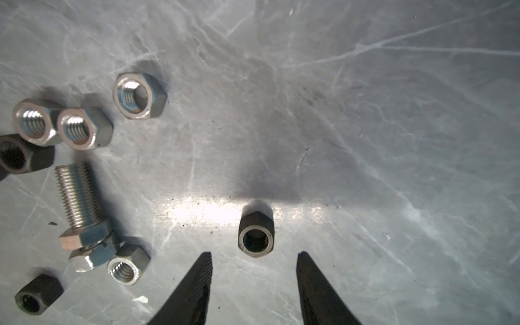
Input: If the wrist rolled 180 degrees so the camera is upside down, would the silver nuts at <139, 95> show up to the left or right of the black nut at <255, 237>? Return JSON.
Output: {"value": "right"}
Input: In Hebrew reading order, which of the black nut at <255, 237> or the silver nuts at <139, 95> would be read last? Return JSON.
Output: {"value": "the silver nuts"}
